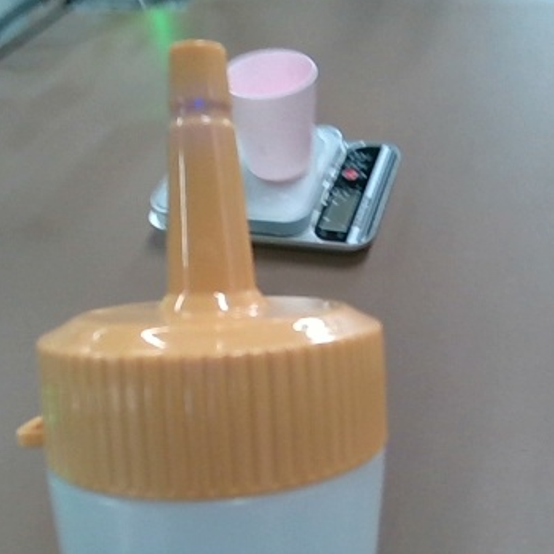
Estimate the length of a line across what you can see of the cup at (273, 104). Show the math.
True size ≈ 10.4 cm
Endpoints: (273, 49), (273, 181)
Size in the image = 181 − 49 = 132 px
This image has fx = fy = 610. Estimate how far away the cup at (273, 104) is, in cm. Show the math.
Depth = focal length × true size / size in the image = 610 × 10.4 / 132 = 48.1 cm
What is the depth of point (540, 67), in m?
0.665
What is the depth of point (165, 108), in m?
0.711
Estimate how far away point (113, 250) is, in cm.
55.6
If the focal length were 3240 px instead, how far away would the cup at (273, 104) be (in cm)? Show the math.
Depth = focal length × true size / size in the image = 3240 × 10.4 / 132 = 255.3 cm
